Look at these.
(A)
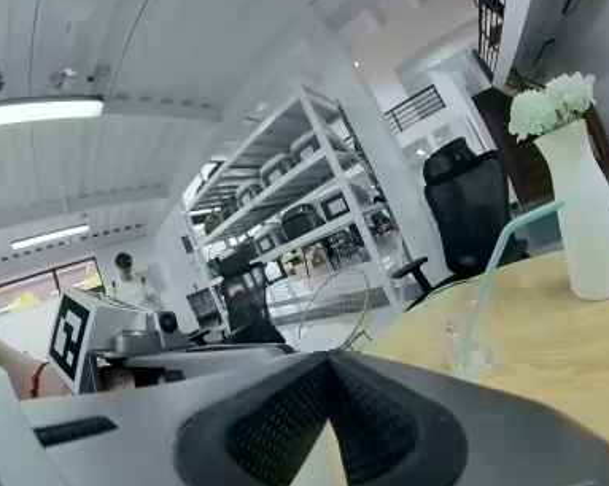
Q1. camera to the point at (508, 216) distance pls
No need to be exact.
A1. In camera coordinates, the point at (508, 216) has a depth of 0.9 m.

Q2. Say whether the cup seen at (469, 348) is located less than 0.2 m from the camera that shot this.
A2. No

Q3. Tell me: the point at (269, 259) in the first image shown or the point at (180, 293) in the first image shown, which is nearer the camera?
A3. The point at (269, 259) in the first image shown and the point at (180, 293) in the first image shown differ in depth, and the closer of them is the point at (269, 259) in the first image shown.

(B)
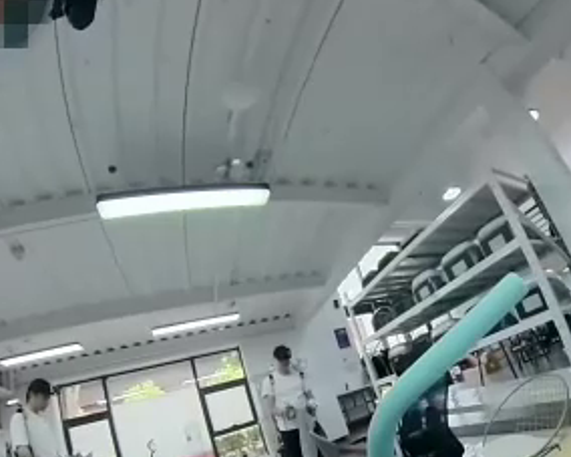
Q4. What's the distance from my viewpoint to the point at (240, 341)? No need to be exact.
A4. Seen from the camera, the point at (240, 341) lies at a depth of 5.5 m.

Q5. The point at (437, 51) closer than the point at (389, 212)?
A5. Yes

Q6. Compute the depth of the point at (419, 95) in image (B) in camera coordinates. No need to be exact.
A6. From the look of it, the point at (419, 95) in image (B) is 2.3 m from the camera.

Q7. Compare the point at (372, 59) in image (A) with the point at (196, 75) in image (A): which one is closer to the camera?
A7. Checking the point at (372, 59) in image (A) against the point at (196, 75) in image (A), the one with less depth is the point at (196, 75) in image (A).

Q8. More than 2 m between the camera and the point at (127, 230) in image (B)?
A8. Yes

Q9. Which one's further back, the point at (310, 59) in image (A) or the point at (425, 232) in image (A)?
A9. Seen from the camera, of the point at (310, 59) in image (A) and the point at (425, 232) in image (A) the further one is the point at (310, 59) in image (A).

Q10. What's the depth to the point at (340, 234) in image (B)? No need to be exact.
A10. Along the camera's viewing axis, the point at (340, 234) in image (B) is 3.8 m out.

